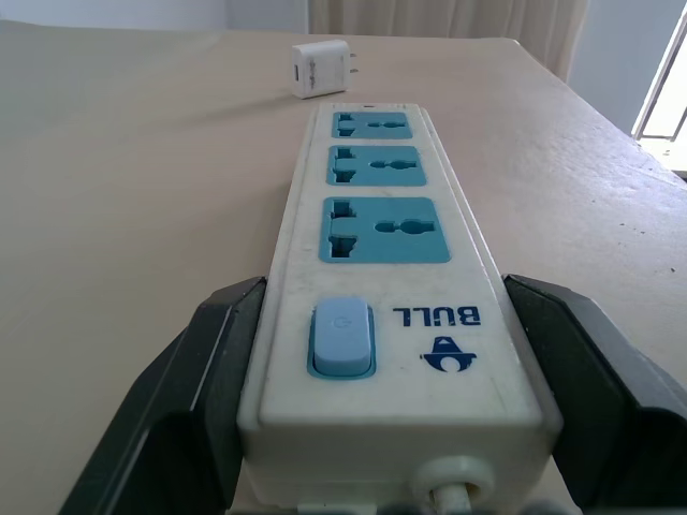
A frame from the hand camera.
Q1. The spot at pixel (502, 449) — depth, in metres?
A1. Approximately 0.072m.

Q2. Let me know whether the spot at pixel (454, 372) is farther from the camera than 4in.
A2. no

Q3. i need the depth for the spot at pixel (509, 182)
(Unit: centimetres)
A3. Roughly 21.5cm.

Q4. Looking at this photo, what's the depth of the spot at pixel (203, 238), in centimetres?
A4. Roughly 17.4cm.

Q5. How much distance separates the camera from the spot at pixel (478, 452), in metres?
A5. Roughly 0.073m from the viewpoint.

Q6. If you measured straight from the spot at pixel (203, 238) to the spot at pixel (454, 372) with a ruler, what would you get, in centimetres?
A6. Roughly 12.7cm in a straight line.

